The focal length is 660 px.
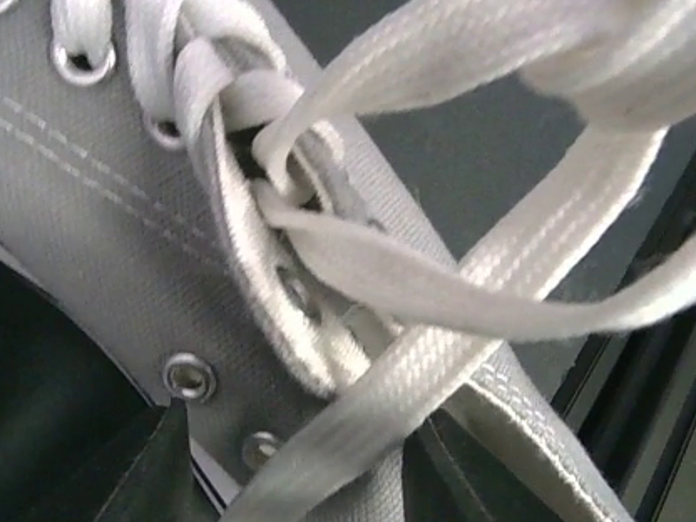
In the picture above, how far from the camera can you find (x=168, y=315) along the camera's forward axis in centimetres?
9.5

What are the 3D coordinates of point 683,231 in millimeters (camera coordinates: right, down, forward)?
(141, -13, 288)

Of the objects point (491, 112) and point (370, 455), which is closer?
point (370, 455)

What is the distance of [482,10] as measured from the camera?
2.62 inches

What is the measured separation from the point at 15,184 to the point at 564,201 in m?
0.074

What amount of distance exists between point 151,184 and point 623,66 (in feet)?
0.202

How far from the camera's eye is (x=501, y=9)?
0.066 m

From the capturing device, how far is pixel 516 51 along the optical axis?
0.068 m

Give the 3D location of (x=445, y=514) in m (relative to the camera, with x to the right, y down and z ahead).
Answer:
(0.011, 0.028, 0.075)

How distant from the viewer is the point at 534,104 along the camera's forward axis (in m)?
0.236

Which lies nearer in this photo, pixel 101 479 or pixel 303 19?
pixel 101 479

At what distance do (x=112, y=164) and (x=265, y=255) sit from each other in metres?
0.028

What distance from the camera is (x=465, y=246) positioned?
0.202 metres

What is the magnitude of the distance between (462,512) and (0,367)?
92mm

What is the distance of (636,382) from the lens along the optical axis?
24.9 cm

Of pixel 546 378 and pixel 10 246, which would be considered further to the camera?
pixel 546 378

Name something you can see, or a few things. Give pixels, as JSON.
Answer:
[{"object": "white lace", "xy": [325, 481]}]

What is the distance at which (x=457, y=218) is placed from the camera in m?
0.202
